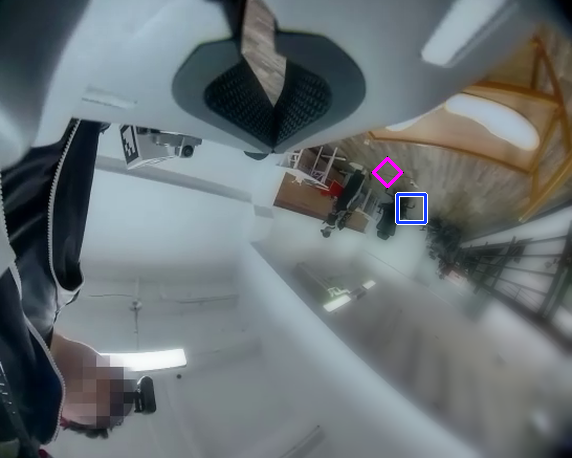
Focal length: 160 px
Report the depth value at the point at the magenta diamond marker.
It's 2.57 metres away.

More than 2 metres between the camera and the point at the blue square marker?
yep

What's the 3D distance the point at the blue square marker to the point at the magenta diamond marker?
About 1.99 metres.

